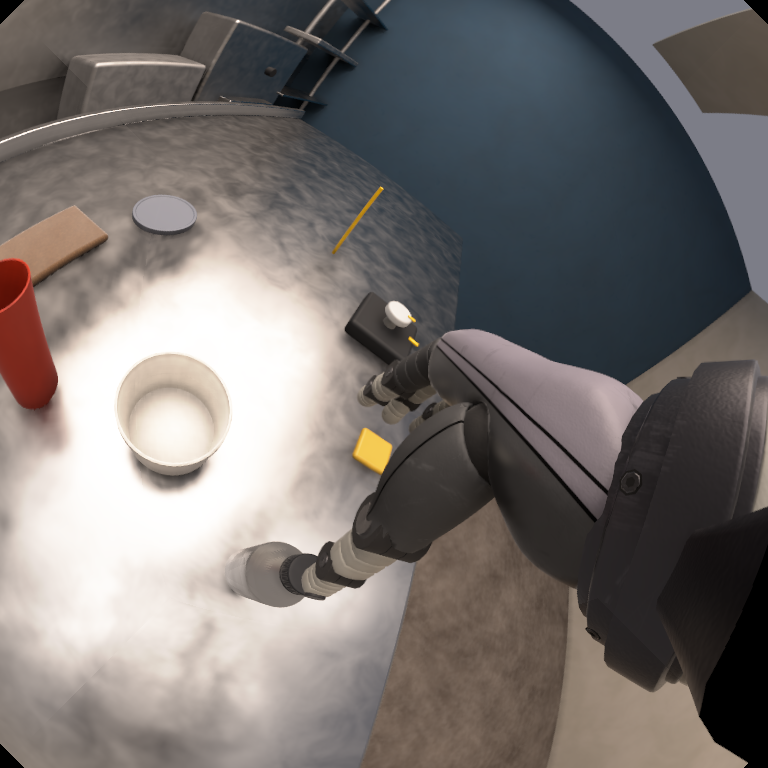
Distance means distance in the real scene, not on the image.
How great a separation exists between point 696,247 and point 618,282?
923 millimetres

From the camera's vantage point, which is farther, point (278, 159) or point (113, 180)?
point (278, 159)

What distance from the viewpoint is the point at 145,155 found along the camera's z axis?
424 mm

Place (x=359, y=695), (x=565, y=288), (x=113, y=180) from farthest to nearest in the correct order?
(x=565, y=288) > (x=113, y=180) > (x=359, y=695)

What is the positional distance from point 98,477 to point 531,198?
267.8 centimetres

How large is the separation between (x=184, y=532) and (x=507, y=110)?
2680mm

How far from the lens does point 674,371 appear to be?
7.208 ft

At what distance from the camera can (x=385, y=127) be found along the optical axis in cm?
183.9

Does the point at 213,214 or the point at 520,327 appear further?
the point at 520,327

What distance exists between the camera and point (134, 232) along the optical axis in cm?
34.2

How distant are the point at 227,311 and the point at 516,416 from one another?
423mm

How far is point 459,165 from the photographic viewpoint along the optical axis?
6.320 feet

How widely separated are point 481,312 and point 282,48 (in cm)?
252.6

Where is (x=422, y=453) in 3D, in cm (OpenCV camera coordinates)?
(1.0, 1.8, 7.9)

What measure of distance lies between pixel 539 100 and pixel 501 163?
619 mm

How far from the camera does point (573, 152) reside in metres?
1.591

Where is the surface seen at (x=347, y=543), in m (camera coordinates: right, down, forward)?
(-0.013, 0.056, 0.102)

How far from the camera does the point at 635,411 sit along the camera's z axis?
49 millimetres

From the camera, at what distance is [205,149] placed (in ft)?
1.847

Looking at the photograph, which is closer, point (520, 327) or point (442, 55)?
point (442, 55)

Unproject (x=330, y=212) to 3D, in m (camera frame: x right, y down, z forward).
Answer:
(-0.139, -0.445, 0.733)

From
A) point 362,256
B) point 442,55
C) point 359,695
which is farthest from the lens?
point 442,55

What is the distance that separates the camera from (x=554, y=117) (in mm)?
1461
